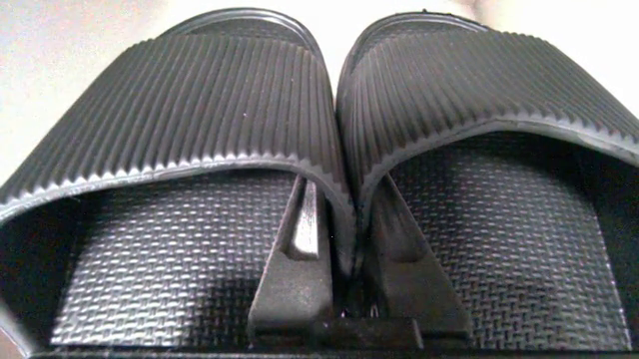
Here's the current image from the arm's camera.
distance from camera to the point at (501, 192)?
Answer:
~13.5 cm
